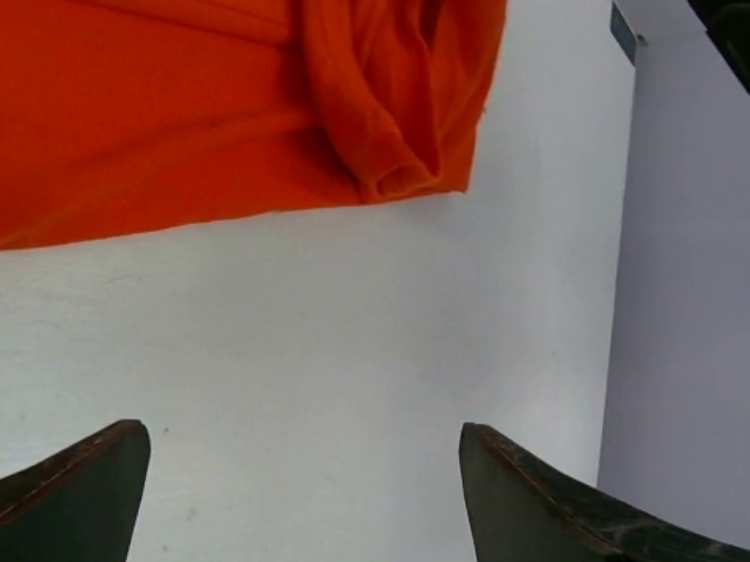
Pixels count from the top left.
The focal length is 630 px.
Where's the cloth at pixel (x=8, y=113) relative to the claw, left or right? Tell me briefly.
From what I can see, left.
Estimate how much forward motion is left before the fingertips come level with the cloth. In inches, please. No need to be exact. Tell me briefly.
That'd be 5 inches.
